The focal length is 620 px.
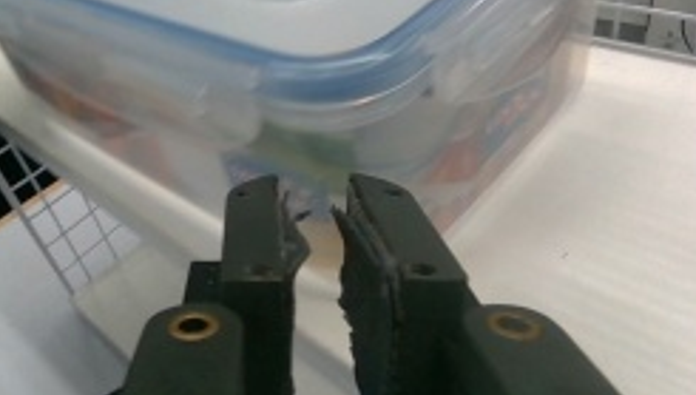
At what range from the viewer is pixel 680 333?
0.461 ft

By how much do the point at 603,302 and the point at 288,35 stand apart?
0.301 feet

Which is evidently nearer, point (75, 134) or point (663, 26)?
point (75, 134)

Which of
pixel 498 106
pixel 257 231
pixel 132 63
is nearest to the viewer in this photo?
pixel 257 231

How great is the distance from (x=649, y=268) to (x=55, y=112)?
203mm

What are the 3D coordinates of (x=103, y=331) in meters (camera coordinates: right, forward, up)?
(-0.163, 0.394, -0.089)

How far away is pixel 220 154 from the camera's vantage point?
14.3 centimetres

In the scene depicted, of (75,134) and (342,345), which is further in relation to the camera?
(75,134)

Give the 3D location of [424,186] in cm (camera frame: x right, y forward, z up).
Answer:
(1.5, 13.2, 0.2)

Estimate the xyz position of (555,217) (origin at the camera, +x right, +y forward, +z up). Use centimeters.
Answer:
(5.2, 16.7, -0.5)

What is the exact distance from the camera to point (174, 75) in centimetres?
12.8

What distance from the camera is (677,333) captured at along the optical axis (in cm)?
14.0

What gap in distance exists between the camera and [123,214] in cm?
20.0

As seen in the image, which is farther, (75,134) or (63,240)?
(63,240)

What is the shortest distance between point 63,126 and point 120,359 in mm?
217

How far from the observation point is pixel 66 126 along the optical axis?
0.225m

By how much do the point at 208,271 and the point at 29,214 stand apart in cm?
50.2

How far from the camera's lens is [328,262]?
154 mm

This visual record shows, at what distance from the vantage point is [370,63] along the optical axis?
0.109 meters

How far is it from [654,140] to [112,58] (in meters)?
0.147

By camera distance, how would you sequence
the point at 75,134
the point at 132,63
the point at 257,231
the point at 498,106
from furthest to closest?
the point at 75,134 → the point at 498,106 → the point at 132,63 → the point at 257,231

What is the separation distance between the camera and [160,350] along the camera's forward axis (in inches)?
2.50

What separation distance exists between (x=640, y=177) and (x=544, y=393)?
12.7cm
